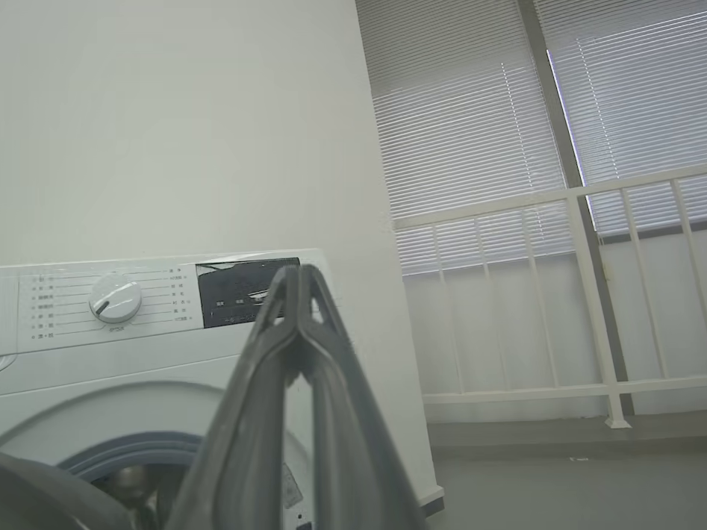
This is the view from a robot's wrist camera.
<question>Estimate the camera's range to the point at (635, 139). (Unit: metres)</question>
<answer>About 1.53 m.</answer>
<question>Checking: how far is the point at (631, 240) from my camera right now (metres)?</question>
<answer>The point at (631, 240) sits about 1.59 m away.</answer>
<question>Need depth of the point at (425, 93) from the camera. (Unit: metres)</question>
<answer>It's 1.67 m away.</answer>
